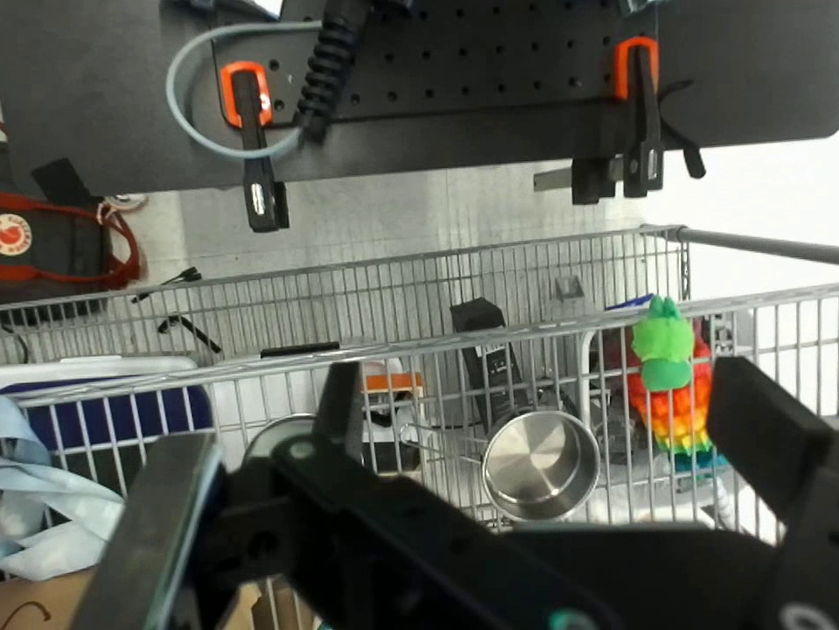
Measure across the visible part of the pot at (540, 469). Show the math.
Actual span ≈ 9.9 cm
Edge pixels: (481, 465), (597, 465)
Span in pixels = 597 − 481 = 116 px
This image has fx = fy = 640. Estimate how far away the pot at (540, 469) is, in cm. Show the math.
Distance from the camera = focal length × actual span / span in pixels = 640 × 9.9 / 116 = 54.6 cm
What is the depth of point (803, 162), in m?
1.299
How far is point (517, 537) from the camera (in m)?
0.097
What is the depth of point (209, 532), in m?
0.095
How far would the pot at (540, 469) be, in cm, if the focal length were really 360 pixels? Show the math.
Distance from the camera = focal length × actual span / span in pixels = 360 × 9.9 / 116 = 30.7 cm
